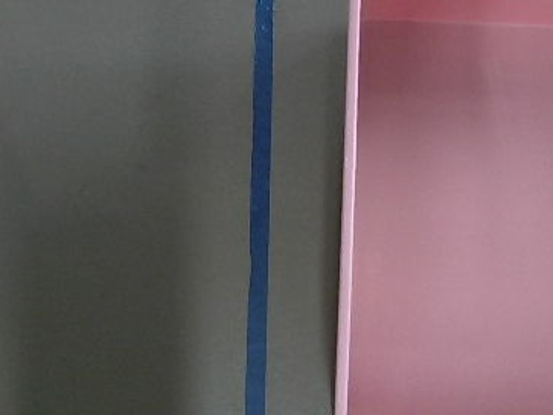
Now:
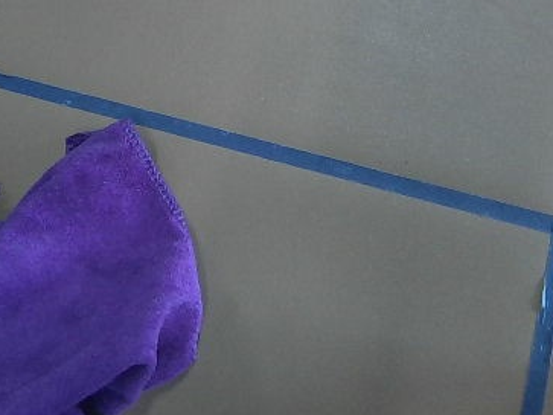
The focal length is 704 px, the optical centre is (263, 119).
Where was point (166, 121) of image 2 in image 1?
out of view
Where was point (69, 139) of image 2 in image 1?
out of view
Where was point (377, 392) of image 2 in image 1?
[119, 108]
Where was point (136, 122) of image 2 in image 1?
out of view
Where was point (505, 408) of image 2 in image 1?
[238, 89]
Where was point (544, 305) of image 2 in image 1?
out of view
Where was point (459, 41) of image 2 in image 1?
out of view
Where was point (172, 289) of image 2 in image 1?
out of view
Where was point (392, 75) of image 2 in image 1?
out of view
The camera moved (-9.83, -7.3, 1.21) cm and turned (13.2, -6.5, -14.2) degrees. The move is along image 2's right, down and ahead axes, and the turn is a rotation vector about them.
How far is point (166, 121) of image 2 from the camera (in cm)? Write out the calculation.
Match in image 1: out of view, so can't triangulate
Depth ≈ 41.6 cm
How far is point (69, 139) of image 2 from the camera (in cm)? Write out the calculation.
Match in image 1: out of view, so can't triangulate
Depth ≈ 40.8 cm
